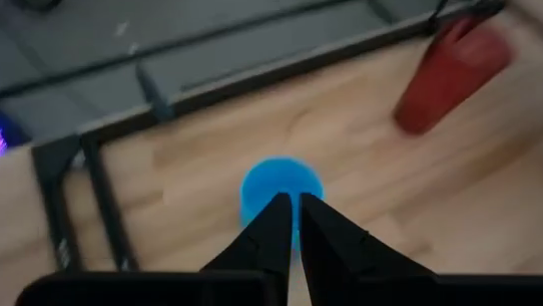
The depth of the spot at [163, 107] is forty-four centimetres.
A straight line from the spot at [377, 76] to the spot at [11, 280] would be fifty-seven centimetres long.
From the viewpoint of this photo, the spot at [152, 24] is one hundred eighty-two centimetres away.
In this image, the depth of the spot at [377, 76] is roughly fifty-five centimetres.
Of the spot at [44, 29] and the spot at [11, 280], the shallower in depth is the spot at [11, 280].
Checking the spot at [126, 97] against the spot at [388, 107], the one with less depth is the spot at [388, 107].
